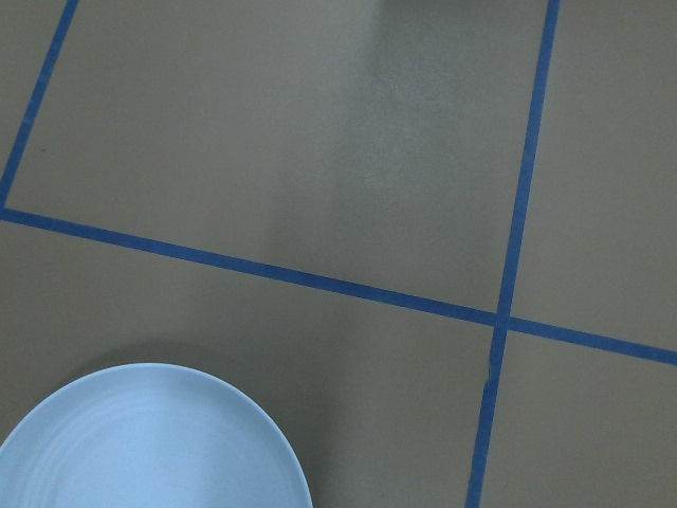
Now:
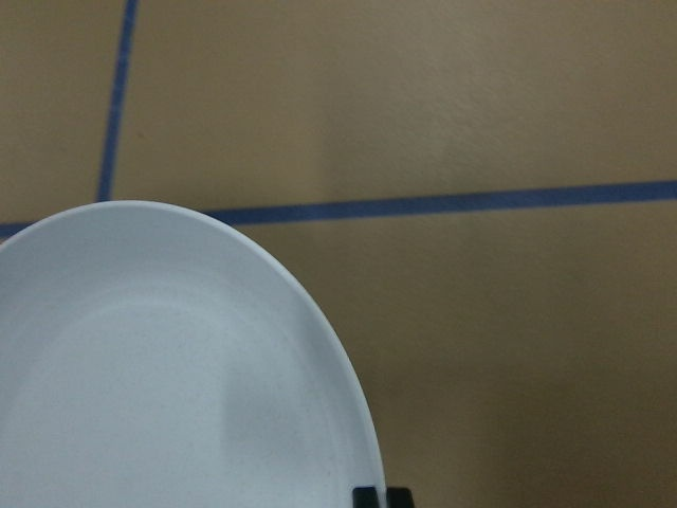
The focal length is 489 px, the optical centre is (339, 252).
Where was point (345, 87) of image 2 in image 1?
[209, 166]
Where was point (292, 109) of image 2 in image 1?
[167, 172]
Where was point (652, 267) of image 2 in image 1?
[362, 347]
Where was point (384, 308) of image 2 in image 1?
[191, 334]
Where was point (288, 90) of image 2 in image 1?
[167, 156]
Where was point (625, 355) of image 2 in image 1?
[328, 398]
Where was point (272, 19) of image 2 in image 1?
[170, 94]
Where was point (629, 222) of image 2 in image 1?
[359, 316]
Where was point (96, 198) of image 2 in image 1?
out of view
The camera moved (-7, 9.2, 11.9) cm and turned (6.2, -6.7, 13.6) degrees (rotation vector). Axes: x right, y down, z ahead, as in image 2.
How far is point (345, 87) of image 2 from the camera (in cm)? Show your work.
In image 1: (209, 166)
Lens distortion: small
Corrected for the turn = (209, 166) rotated by (-6.2, 6.7, -13.6) degrees = (259, 246)
Disparity in y = 246 − 87 = 159 px
Pixels from centre = 246 − 252 = -6 px
Depth = (focal length × move down − pixels from centre × move ahead) / disparity = (489 × 9.2 − (-6) × 11.9) / 159 = (4498.8 − (-71.4)) / 159 = 4570.2 / 159 = 28.7 cm
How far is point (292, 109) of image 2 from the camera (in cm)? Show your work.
In image 1: (167, 172)
Lens distortion: small
Corrected for the turn = (167, 172) rotated by (-6.2, 6.7, -13.6) degrees = (222, 261)
Disparity in y = 261 − 109 = 152 px
Pixels from centre = 261 − 252 = 9 px
Depth = (focal length × move down − pixels from centre × move ahead) / disparity = (489 × 9.2 − 9 × 11.9) / 152 = (4498.8 − 107.1) / 152 = 4391.7 / 152 = 28.9 cm
